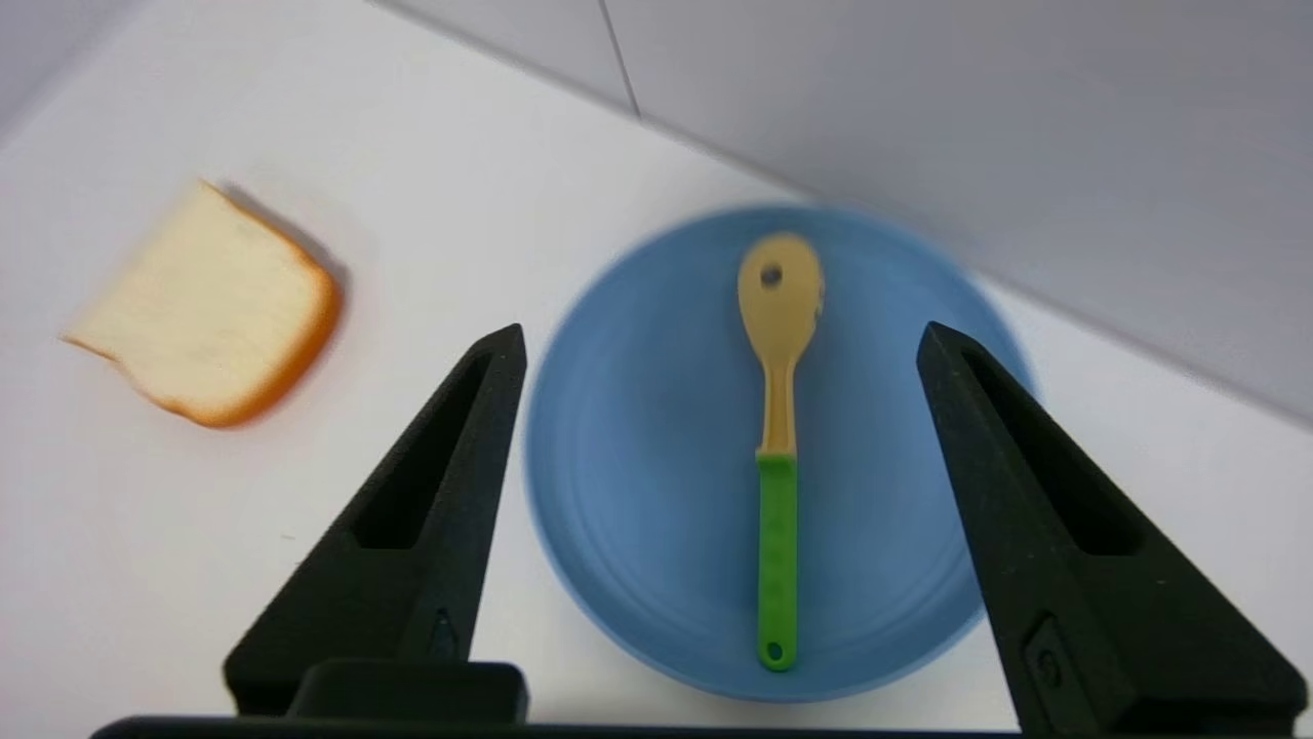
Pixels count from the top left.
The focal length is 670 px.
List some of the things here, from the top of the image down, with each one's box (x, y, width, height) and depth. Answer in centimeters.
1. bread slice: [63, 183, 279, 244]; 35.2 cm
2. blue plate: [527, 207, 502, 495]; 30.0 cm
3. wooden spoon: [738, 233, 86, 438]; 30.4 cm

